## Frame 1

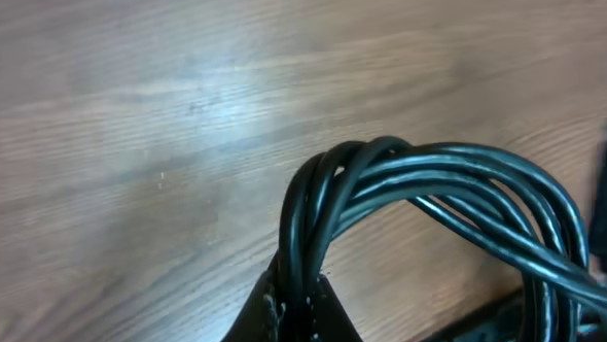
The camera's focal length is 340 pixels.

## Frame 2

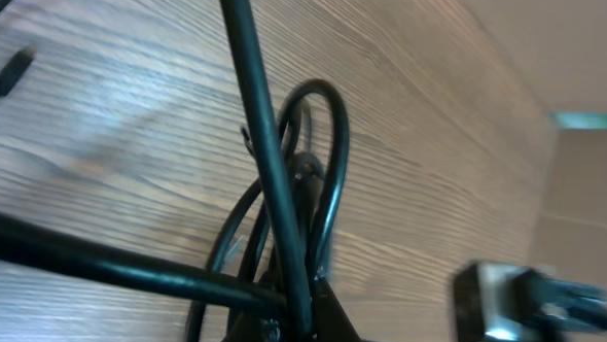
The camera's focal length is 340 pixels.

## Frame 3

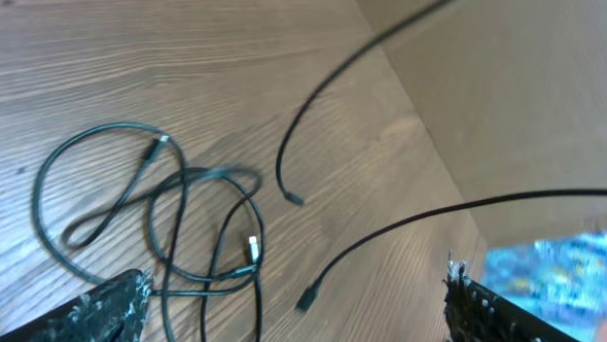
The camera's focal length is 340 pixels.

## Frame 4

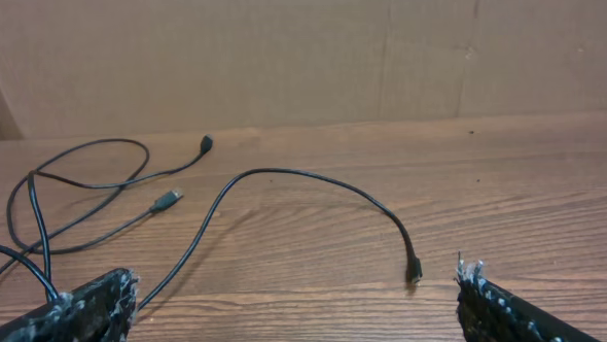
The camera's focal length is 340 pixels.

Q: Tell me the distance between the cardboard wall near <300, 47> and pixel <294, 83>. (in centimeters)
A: roughly 6.2 cm
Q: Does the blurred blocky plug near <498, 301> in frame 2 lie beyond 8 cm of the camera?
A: yes
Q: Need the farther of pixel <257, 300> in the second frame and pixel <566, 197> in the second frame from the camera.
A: pixel <566, 197> in the second frame
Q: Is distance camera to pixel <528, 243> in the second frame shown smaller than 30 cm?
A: no
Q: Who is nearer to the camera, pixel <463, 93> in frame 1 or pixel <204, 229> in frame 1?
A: pixel <204, 229> in frame 1
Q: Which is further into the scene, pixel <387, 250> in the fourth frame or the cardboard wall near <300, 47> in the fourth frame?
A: the cardboard wall near <300, 47> in the fourth frame
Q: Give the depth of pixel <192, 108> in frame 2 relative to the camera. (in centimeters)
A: roughly 28.1 cm
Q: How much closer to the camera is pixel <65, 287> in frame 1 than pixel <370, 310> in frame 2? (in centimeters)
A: 16.2 cm
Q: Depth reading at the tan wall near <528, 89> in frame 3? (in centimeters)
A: roughly 73.8 cm
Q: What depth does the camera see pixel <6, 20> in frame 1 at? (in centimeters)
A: roughly 26.8 cm
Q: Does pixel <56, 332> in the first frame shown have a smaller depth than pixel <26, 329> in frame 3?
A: no
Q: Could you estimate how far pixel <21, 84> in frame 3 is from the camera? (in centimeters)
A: roughly 27.5 cm
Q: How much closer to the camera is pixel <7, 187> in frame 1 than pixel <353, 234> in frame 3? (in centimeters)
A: 24.4 cm
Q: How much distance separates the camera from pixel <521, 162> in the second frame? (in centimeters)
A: roughly 68.9 cm
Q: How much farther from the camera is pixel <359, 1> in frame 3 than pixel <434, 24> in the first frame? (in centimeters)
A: 44.4 cm
